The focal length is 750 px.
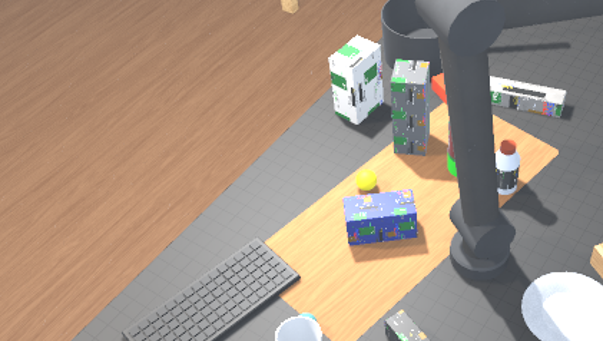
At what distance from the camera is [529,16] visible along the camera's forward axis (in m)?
0.965

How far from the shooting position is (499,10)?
924 millimetres

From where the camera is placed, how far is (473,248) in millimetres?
1263

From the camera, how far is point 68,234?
2.690m

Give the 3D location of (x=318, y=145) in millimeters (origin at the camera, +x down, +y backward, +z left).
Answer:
(-54, -1628, -38)

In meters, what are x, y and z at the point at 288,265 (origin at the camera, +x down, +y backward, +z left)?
(0.176, -1.395, 0.023)

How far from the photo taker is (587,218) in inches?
55.07

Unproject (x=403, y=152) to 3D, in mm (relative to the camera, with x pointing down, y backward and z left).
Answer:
(-38, -1573, -214)

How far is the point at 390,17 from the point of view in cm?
180.5

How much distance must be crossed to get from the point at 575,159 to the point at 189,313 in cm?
82.0

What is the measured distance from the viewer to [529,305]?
1269 mm

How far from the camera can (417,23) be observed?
1.858m

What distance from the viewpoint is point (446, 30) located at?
923mm
